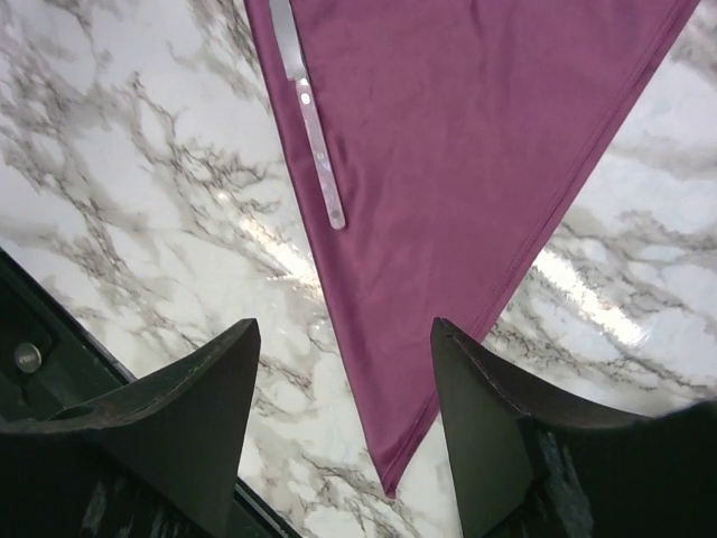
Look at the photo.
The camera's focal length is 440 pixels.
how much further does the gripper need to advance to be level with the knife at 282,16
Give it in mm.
292 mm
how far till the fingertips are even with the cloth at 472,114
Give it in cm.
21.5 cm
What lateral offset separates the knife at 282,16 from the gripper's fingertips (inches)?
2.1 in to the left
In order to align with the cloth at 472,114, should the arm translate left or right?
right
